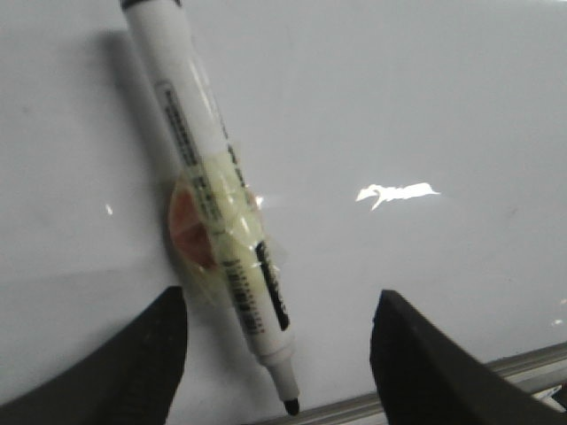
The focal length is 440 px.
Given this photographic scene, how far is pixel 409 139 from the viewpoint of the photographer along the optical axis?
173 millimetres

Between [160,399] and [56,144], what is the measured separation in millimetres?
74

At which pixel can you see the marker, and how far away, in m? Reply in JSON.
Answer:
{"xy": [213, 204], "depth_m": 0.131}

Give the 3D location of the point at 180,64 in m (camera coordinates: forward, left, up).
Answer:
(0.125, 0.030, 0.037)

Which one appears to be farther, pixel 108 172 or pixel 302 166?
pixel 302 166

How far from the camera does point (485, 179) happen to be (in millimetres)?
190

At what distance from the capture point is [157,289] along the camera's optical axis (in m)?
0.137

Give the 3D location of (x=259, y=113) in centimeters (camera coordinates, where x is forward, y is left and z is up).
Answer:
(14.7, 0.8, 2.7)

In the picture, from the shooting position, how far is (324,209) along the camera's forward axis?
159 mm

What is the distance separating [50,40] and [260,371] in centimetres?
12.3

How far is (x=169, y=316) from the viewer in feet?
0.314

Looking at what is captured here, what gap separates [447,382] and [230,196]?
0.080 meters

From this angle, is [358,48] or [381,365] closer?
[381,365]

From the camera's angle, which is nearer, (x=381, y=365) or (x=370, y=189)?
(x=381, y=365)

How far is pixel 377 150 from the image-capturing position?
16.7cm

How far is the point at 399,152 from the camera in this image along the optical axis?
171 millimetres

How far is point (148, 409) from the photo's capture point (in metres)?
0.081
